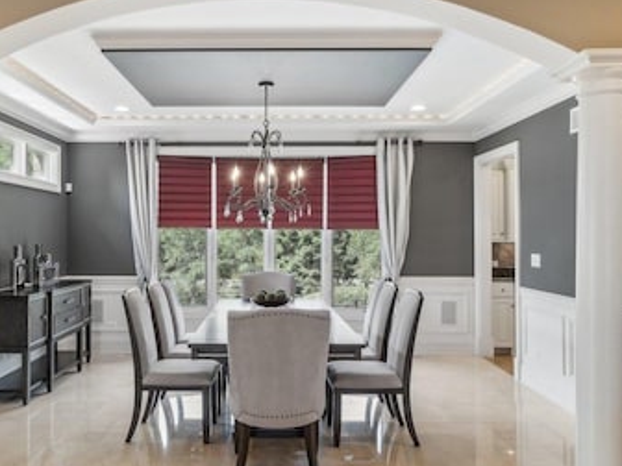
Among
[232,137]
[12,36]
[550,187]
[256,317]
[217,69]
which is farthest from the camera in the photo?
[232,137]

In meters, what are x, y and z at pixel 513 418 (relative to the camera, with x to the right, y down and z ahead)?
(1.49, 1.38, 4.53)

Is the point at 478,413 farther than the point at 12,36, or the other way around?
the point at 478,413

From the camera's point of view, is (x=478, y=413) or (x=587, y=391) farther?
(x=478, y=413)

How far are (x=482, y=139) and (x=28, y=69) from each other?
184 inches

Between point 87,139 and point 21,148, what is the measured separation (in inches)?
44.2

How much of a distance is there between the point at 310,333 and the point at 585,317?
53.0 inches

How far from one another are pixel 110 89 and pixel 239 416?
3.00 metres

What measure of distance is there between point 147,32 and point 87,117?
2.20 m

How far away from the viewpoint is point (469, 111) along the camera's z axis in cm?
563

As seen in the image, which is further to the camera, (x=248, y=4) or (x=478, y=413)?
(x=478, y=413)

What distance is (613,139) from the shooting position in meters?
2.28

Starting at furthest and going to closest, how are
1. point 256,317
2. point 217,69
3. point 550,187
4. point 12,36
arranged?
point 550,187 → point 217,69 → point 256,317 → point 12,36

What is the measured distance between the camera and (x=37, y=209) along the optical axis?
225 inches

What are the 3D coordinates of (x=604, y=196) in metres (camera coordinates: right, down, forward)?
(1.09, -0.14, 2.29)

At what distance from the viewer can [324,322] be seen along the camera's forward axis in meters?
3.15

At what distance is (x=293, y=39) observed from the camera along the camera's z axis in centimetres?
374

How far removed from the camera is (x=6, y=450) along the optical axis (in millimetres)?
3597

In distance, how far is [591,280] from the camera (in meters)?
2.31

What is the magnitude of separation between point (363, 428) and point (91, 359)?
3.39 m

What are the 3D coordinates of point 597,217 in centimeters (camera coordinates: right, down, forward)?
(106, -6, 230)

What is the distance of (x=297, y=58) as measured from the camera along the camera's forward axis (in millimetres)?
4000

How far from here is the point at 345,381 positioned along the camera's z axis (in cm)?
380
